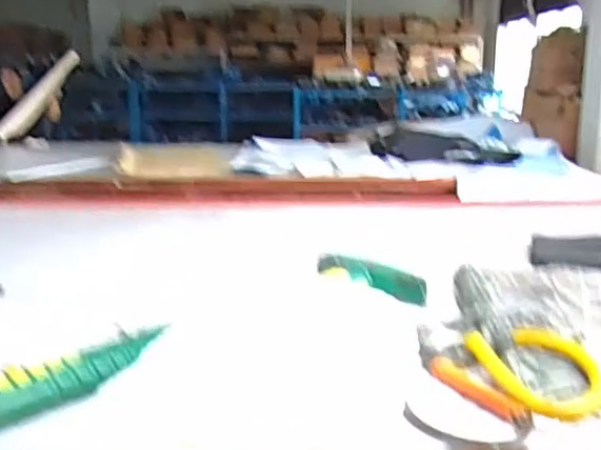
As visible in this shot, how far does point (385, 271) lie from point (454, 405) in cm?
16.1

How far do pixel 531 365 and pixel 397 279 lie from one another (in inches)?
5.68

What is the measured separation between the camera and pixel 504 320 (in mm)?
396

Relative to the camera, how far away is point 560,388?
0.320 m

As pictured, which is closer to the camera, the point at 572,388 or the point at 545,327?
the point at 572,388

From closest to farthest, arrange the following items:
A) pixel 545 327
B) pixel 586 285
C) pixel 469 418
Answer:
pixel 469 418, pixel 545 327, pixel 586 285

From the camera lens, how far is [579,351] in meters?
0.337

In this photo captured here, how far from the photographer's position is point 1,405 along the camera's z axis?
31.3 centimetres

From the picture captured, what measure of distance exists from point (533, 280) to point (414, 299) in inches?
3.50

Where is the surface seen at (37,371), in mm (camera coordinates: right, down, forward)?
(-128, 72, 333)

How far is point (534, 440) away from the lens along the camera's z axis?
0.296m

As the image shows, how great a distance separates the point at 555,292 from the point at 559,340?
3.73 inches

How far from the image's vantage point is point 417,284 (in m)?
0.463

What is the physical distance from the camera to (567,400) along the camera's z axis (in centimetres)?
31.0

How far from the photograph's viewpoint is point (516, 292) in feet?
1.446

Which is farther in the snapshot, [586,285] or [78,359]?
[586,285]

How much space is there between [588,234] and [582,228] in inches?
0.99

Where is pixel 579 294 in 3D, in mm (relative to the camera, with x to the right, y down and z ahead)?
(190, 48, 440)

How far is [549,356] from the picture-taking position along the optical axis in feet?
1.127

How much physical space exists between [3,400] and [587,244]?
0.491m

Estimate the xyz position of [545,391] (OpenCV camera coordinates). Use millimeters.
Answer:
(122, 83, 322)

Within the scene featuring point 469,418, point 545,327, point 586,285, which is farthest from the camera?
point 586,285

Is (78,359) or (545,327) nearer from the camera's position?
(78,359)
